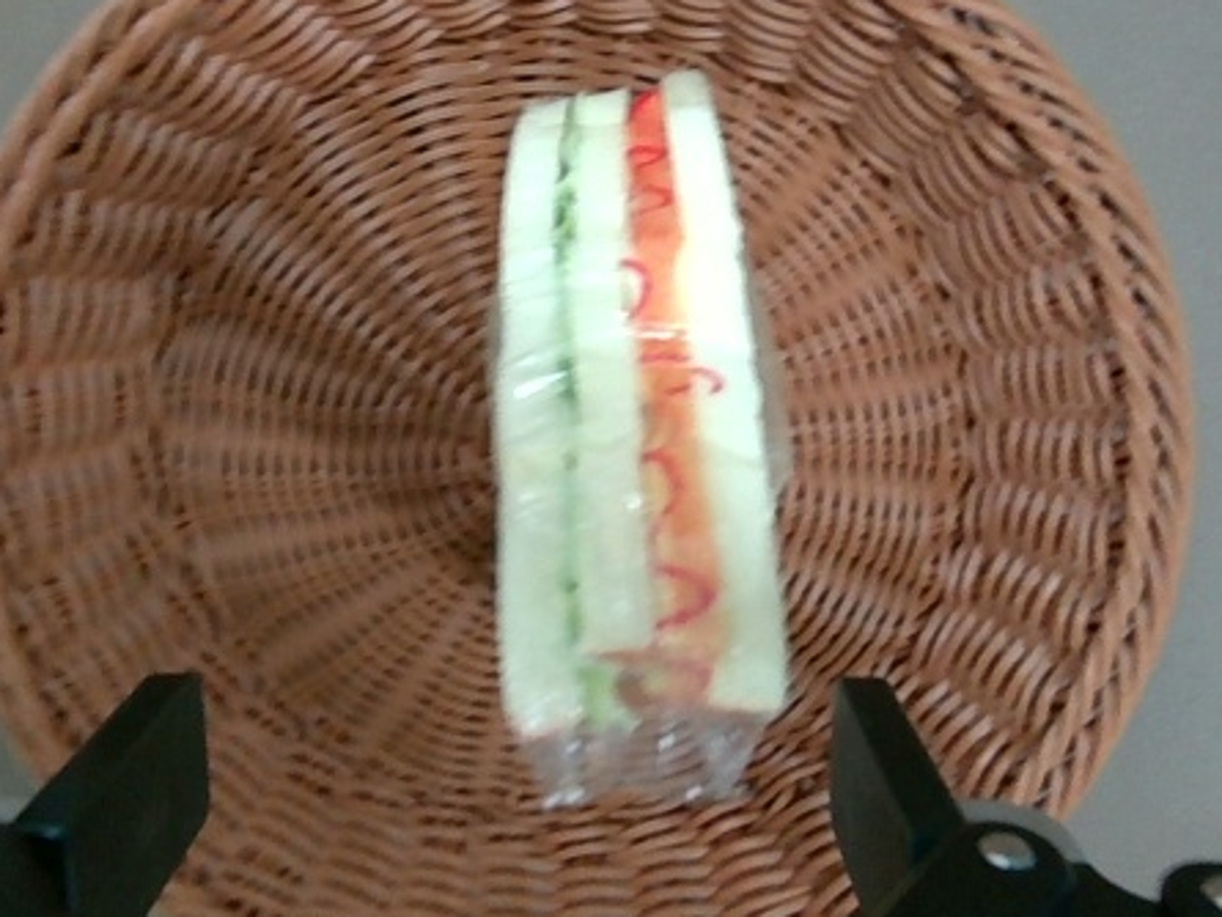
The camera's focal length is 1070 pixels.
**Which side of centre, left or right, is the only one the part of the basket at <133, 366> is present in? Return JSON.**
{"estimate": "left"}

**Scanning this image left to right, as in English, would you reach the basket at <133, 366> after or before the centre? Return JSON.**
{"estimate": "before"}

